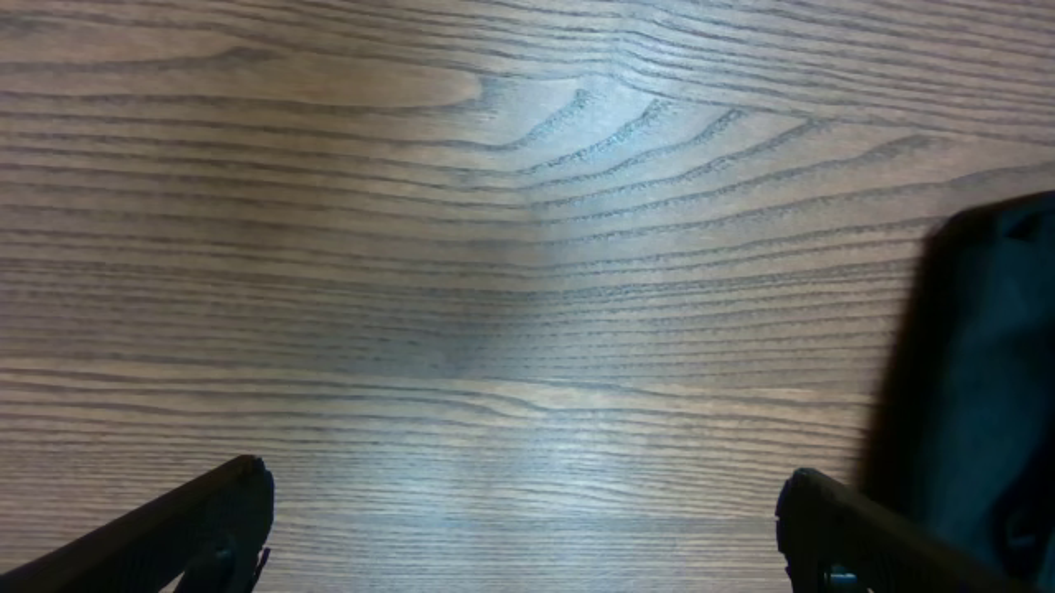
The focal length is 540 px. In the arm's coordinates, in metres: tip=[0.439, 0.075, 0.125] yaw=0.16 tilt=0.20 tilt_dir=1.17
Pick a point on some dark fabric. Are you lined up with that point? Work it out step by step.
Dark fabric: at (961, 460)
Going straight down, the gripper lands at: (492, 291)
Error right in the image ≈ 0.207 m
Error up in the image ≈ -0.074 m
Image right, in the arm's axes = (cos(yaw), sin(yaw)) = (cos(0.16), sin(0.16)) = (0.987, 0.159)
Image up, in the arm's axes = (-sin(yaw), cos(yaw)) = (-0.159, 0.987)
Move = error right × image right + error up × image up = 0.207 × (0.987, 0.159) + (-0.074) × (-0.159, 0.987) = (0.216, -0.040) m
New position = tip + move = (0.439, 0.075) + (0.216, -0.040) = (0.655, 0.035) m
Distance to move = √(0.216² + (-0.040)²) = 0.220 m
Lined up (within 0.02 m)? 0.220 ≥ 0.02, so no
